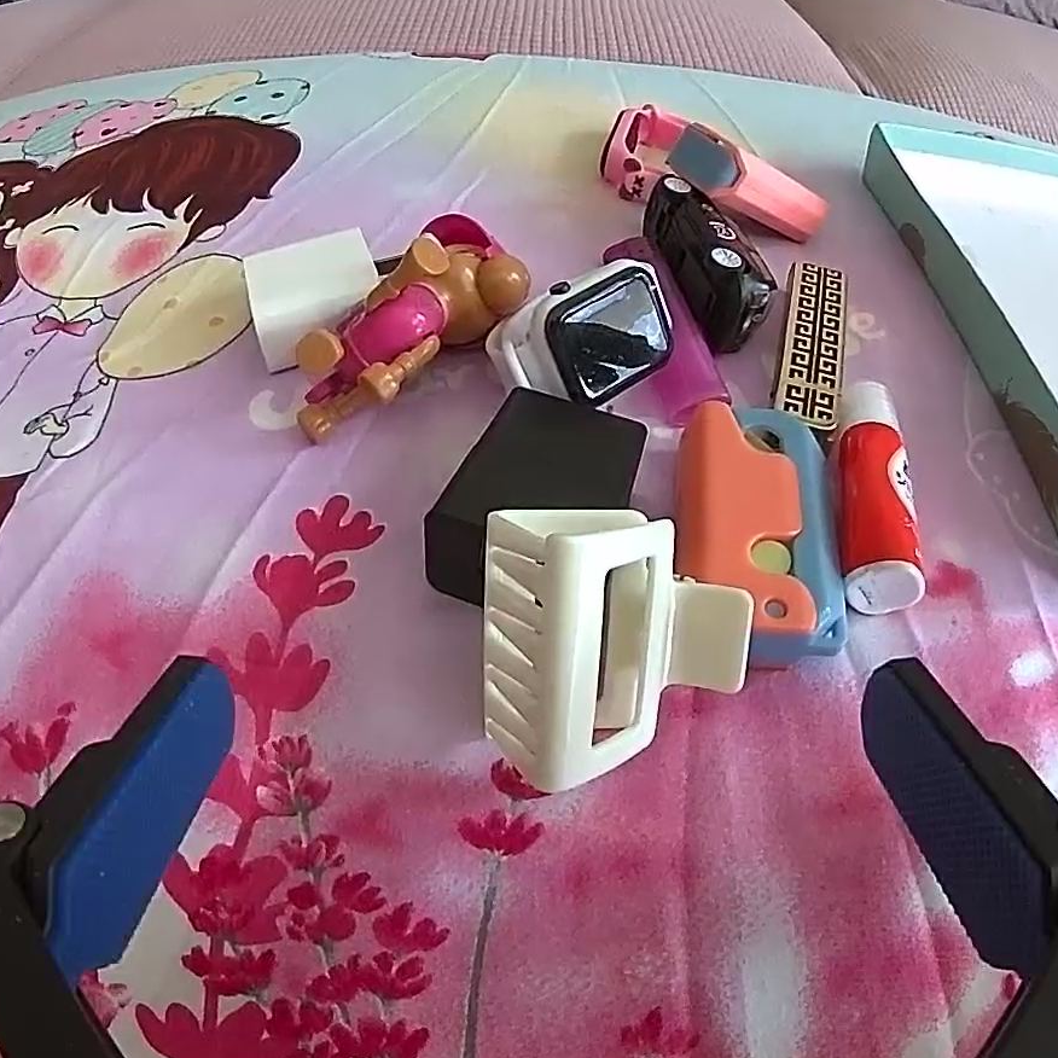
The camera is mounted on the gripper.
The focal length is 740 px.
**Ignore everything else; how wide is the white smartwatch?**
49mm.

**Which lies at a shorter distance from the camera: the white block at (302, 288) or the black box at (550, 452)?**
The black box.

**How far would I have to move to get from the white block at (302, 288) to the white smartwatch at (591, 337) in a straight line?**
93mm.

